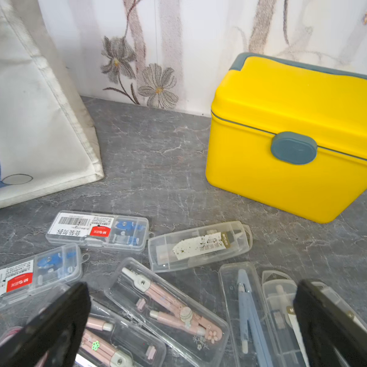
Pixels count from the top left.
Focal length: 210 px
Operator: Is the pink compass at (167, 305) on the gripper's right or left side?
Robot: left
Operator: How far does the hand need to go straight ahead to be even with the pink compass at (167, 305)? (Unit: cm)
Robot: 8.3 cm
